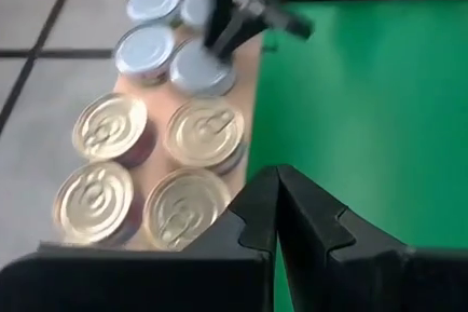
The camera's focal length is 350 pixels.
What's the span of the silver tin at pixel (203, 76) along its longest direction?
Around 8.2 cm
Please give distance of the silver tin at pixel (203, 76) from the plain silver lid at pixel (145, 46).
Around 10.4 cm
Can you tell whether the silver tin at pixel (203, 76) is broader than 10 cm?
No
I need the width of the plain silver lid at pixel (145, 46).
Around 8.1 cm
